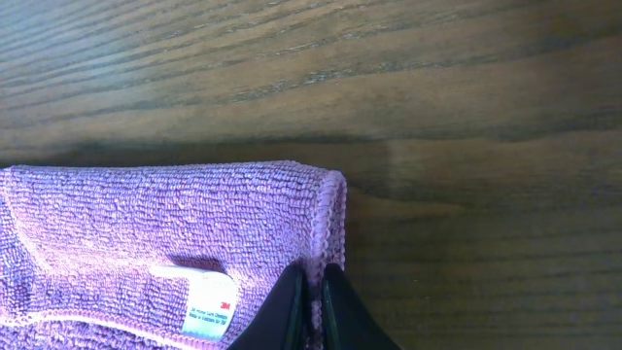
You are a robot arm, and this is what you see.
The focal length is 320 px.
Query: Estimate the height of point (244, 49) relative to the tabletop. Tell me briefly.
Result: Its height is 0 cm.
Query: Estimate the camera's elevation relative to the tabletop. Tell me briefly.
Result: It's 11 cm up.
